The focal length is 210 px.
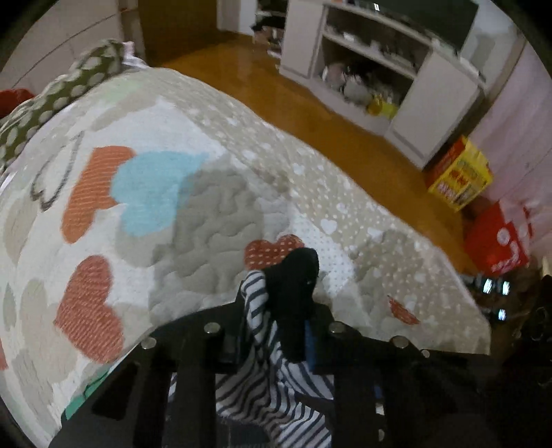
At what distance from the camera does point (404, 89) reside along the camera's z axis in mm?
819

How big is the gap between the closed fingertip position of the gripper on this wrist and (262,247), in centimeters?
3.4

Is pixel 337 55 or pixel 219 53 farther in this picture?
pixel 219 53

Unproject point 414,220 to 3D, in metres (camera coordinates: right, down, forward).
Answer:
(0.659, -0.050, 0.838)

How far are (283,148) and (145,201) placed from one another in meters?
0.14

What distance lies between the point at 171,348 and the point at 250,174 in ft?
0.49

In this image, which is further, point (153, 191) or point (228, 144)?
point (228, 144)

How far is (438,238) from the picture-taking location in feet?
2.68

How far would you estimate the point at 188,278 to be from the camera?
13.9 cm

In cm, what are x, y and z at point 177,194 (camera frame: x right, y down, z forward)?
(-8.0, -3.1, 16.3)

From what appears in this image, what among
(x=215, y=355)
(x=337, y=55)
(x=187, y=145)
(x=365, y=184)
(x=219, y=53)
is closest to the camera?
(x=215, y=355)

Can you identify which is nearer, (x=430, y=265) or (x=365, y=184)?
(x=430, y=265)

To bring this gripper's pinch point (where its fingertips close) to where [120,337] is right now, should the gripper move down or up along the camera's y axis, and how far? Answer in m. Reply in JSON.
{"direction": "down", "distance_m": 0.045}

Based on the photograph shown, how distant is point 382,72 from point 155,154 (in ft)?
4.43

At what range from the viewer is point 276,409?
94mm

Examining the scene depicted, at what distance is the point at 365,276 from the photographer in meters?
0.15

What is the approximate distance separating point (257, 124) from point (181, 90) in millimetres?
145

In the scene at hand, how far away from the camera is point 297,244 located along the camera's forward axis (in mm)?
159

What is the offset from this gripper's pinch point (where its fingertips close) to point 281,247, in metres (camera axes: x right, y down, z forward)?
(0.005, -0.023, 0.026)

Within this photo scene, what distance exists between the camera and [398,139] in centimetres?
99.0

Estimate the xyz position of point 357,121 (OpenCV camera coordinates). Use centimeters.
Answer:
(48.9, -64.1, 105.0)

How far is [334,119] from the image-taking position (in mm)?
1074

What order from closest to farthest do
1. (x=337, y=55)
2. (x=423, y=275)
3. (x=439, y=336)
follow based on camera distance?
1. (x=439, y=336)
2. (x=423, y=275)
3. (x=337, y=55)

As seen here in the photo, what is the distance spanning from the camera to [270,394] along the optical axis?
0.10 m

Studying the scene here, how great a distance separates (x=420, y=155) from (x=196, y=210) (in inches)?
49.56

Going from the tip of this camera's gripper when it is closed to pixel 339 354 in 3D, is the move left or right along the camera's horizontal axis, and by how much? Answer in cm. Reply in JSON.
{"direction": "right", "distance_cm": 2.4}

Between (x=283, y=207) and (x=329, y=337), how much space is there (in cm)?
11.6
